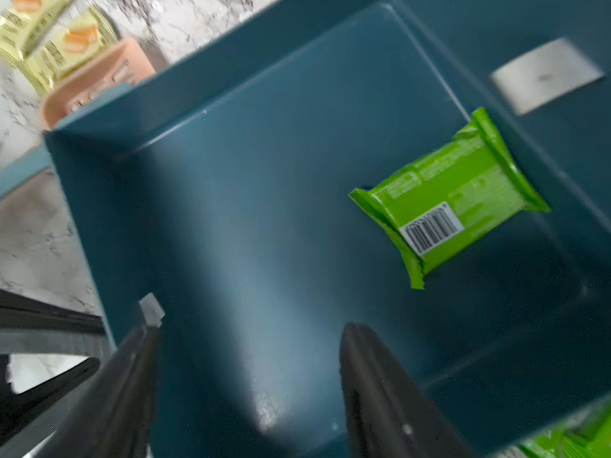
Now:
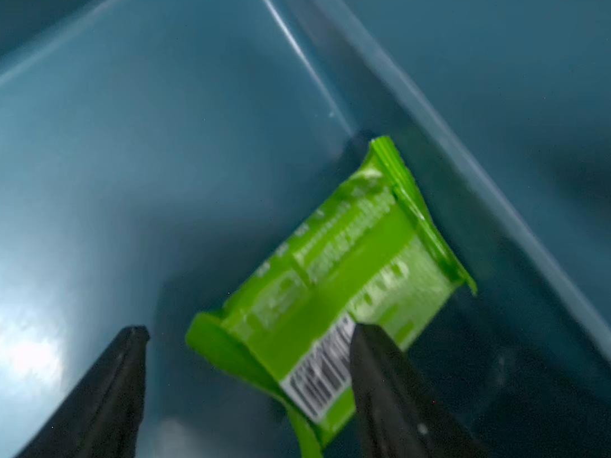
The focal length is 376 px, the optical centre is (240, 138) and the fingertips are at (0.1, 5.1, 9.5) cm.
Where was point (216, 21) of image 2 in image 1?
[373, 48]
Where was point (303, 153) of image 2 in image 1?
[430, 119]
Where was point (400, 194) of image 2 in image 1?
[489, 141]
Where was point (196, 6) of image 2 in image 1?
[362, 41]
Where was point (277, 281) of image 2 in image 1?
[402, 176]
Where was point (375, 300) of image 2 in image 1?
[467, 197]
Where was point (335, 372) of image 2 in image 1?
[436, 234]
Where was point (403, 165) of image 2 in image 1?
[493, 126]
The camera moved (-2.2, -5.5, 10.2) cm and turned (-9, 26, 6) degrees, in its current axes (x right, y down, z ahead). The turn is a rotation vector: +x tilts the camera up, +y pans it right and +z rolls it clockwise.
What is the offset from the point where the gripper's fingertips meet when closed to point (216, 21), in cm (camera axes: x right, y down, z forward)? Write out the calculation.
Same point in image 1: (373, 48)
Lens distortion: small
Corrected for the turn = (373, 48) rotated by (9, -26, -6) degrees = (186, -17)
Shift in y = -17 - 21 = -38 px
Pixels from centre = -17 - 138 = -155 px
Depth = (focal length · move down - pixels from centre · move ahead) / shift = (376 · (-5.5) - (-155) · 10.2) / (-38) = (-2068 - (-1581)) / (-38) = -487 / (-38) = 12.8 cm
Right of the camera ≈ -0.8 cm
Down from the camera ≈ -3.7 cm
From the fingertips = (right, down, depth) - fingertips = (-0.8, -3.7, 12.8) - (0.1, 5.1, 9.5) = (-0.9, -8.8, 3.3) cm
Would the fingertips close on that exact spot? no
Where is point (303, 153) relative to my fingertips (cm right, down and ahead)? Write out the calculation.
Same point in image 1: (430, 119)
Lens distortion: small
Corrected for the turn = (430, 119) rotated by (9, -26, -6) degrees = (242, 54)
Shift in y = 54 - 153 = -99 px
Pixels from centre = 54 - 138 = -84 px
Depth = (focal length · move down - pixels from centre · move ahead) / shift = (376 · (-5.5) - (-84) · 10.2) / (-99) = (-2068 - (-856.8)) / (-99) = -1211.2 / (-99) = 12.2 cm
Right of the camera = (x - centre x) · depth / focal length = (303 - 240) · 12.2 / 376 = 2.0 cm
Down from the camera = (y - centre y) · depth / focal length = (153 - 138) · 12.2 / 376 = 0.5 cm
From the fingertips = (right, down, depth) - fingertips = (2.0, 0.5, 12.2) - (0.1, 5.1, 9.5) = (1.9, -4.6, 2.7) cm
Would the fingertips close on that exact spot? no
